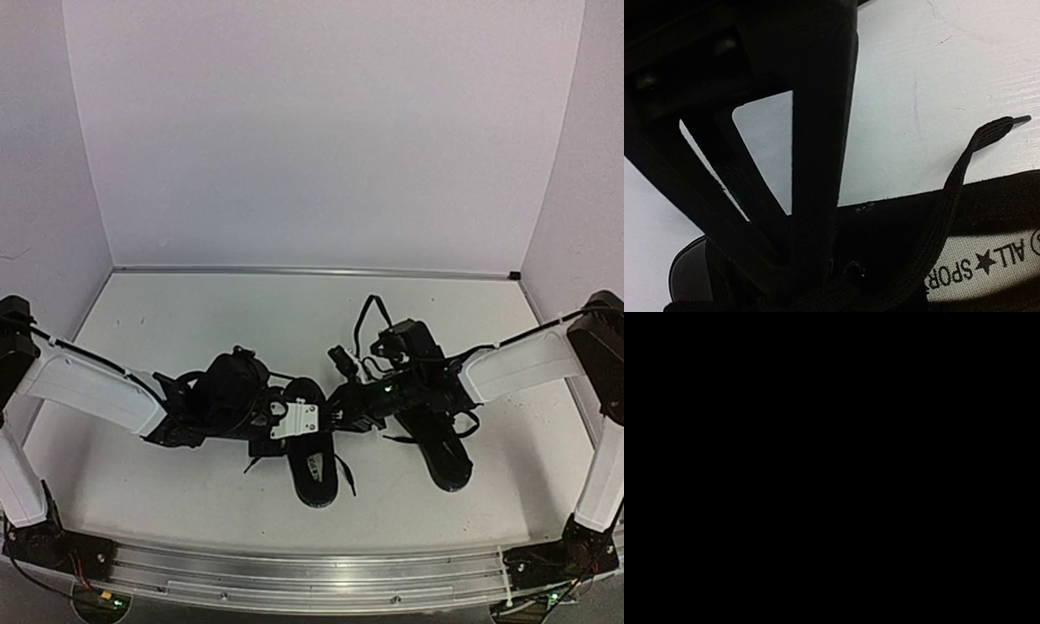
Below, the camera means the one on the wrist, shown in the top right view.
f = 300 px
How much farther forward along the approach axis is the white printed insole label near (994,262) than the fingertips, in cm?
1.1 cm
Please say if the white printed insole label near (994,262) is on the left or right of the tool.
Right
